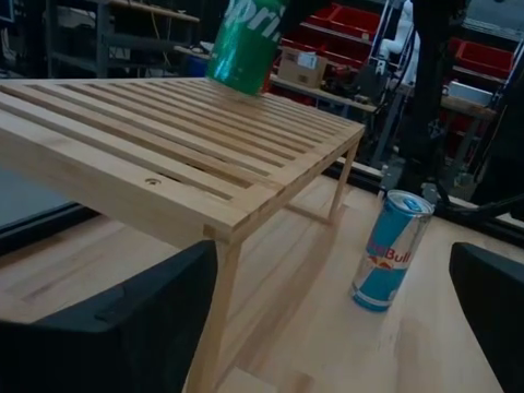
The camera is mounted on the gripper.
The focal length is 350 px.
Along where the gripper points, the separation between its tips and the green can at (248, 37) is 13.8 inches.
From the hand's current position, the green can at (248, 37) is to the left.
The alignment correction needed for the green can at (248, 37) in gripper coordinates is 3.3 inches to the left and 3.7 inches up.
